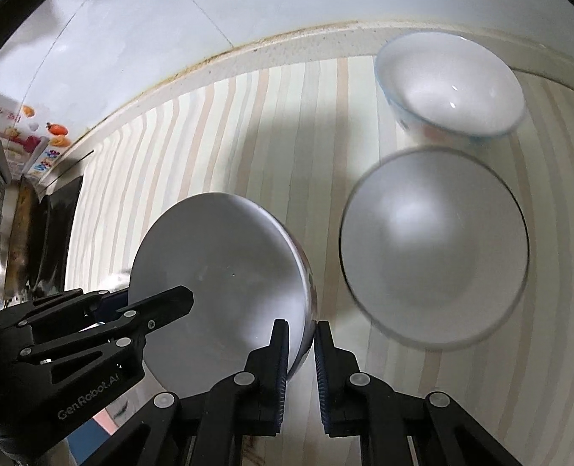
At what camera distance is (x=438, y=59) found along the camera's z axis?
0.151 meters

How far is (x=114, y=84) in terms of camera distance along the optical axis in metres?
0.288

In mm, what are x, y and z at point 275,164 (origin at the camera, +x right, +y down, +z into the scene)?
(-10, -64, 235)

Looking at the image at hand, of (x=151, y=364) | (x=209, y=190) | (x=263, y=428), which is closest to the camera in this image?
(x=263, y=428)

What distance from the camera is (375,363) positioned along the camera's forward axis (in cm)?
16.6

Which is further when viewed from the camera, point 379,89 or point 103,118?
point 103,118

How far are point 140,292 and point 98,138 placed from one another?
0.467 meters

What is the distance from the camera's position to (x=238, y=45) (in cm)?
24.7

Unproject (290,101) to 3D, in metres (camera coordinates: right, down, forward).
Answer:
(0.002, -0.137, 0.246)

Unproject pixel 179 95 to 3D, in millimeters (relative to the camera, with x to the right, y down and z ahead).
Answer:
(-160, -206, 323)

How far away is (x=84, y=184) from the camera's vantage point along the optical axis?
0.423 m

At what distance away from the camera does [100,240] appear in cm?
34.1

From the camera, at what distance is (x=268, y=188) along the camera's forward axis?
232mm

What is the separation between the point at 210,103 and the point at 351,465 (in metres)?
0.418

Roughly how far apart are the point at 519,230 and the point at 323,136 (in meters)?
0.175

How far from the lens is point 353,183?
7.99 inches

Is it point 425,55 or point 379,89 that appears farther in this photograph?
point 379,89

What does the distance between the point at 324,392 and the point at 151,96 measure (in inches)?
16.67

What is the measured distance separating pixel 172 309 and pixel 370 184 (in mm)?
132

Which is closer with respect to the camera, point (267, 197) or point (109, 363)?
point (109, 363)

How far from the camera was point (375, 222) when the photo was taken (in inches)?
5.46

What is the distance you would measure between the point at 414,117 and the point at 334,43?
0.159m

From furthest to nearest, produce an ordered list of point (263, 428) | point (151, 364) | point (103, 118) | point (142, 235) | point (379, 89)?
point (103, 118)
point (142, 235)
point (379, 89)
point (151, 364)
point (263, 428)
